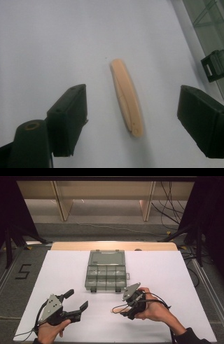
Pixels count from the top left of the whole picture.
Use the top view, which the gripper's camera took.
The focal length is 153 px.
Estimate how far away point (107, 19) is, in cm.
18.2
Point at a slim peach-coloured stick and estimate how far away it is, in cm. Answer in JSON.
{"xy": [127, 96], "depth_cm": 15.1}
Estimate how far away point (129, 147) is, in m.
0.146
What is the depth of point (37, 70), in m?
0.160
